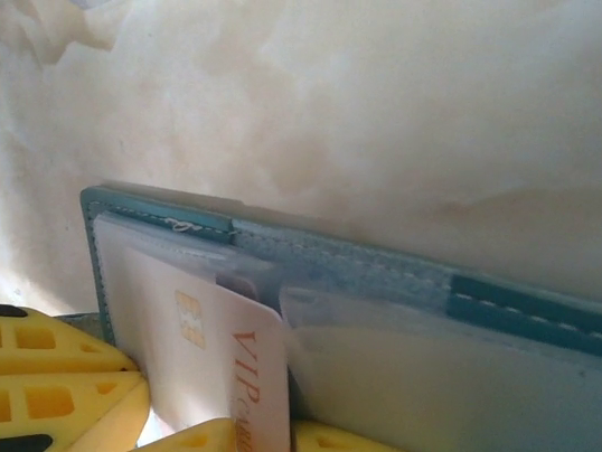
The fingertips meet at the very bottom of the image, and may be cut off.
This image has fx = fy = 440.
Input: Relative to the gripper's current aim, how far over and up or down is the credit card at (205,358)? I need it in cm.
Output: left by 1.2; up by 1.5
Input: Looking at the image, is the gold chip at (190,317) situated on the gripper's left or right?
Output: left
Input: How far ahead, along the approach direction, is the gold chip at (190,317) from the gripper fingers? I need it in cm.
Output: 1.2
Input: Along the direction of approach, how far does the credit card at (205,358) lie ahead of the tips? I need it in cm.
Output: 0.8
Input: wrist camera vertical offset from the gripper axis to the gold chip at (190,317)
I need it in cm.
Output: up by 2.3
